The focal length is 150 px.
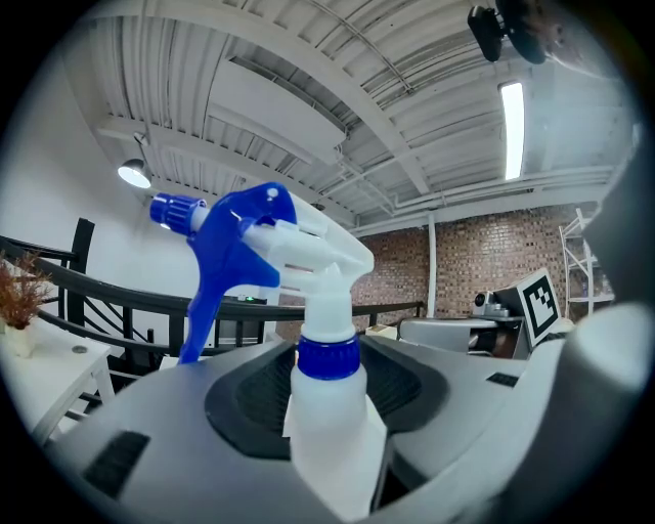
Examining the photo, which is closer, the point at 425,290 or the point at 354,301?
the point at 425,290

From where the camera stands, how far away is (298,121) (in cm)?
168.9

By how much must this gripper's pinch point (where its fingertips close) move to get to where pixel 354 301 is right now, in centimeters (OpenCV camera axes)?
(82.7, 119.6, 466.6)

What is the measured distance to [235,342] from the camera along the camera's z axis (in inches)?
285.67

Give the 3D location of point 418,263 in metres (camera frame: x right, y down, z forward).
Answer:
(2.310, 0.036, 3.650)

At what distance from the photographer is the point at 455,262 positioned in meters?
2.93

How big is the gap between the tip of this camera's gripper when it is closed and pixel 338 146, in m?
3.14

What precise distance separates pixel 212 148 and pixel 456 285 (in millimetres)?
5977

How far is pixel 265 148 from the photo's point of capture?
2.62 meters

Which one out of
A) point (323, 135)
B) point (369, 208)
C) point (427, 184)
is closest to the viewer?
point (323, 135)

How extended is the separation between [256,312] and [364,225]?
15.108ft

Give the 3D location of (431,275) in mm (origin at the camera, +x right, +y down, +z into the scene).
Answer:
(2387, 317, 3188)

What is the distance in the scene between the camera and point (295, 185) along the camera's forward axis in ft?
11.98

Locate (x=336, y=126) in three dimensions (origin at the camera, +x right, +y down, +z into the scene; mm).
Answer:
(111, -1916, 1761)

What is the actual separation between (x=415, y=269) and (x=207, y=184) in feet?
21.22

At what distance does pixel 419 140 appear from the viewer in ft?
6.88

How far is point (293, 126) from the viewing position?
177.0cm

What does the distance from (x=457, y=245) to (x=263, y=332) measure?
30.991 feet

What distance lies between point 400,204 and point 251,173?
362.2 cm

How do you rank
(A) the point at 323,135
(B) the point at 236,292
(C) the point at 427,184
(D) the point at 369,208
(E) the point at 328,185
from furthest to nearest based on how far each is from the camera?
(B) the point at 236,292 > (D) the point at 369,208 > (E) the point at 328,185 > (C) the point at 427,184 > (A) the point at 323,135

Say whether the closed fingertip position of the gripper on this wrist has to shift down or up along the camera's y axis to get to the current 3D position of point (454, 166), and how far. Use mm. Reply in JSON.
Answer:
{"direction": "up", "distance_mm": 2093}

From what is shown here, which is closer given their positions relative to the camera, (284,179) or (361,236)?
(284,179)

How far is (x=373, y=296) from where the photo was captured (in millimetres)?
4379

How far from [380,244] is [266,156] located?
3.83 metres

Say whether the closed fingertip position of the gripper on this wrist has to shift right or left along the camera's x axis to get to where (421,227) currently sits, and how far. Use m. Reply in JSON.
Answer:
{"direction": "right", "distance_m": 2.487}

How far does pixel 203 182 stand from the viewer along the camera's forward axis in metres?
3.59

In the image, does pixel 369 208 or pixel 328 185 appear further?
pixel 369 208
